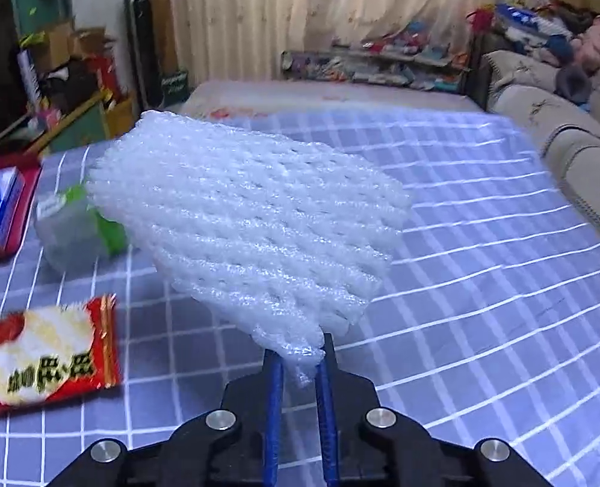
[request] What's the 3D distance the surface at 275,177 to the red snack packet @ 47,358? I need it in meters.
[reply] Best guess: 0.145 metres.
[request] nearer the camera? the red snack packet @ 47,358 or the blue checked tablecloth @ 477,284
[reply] I'd say the red snack packet.
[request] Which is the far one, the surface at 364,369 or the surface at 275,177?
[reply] The surface at 364,369 is more distant.
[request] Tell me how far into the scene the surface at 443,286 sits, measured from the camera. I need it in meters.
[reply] The depth is 0.214 metres.
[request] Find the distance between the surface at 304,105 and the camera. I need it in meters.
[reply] Approximately 1.858 metres.
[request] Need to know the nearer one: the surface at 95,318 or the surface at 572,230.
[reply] Looks like the surface at 95,318.
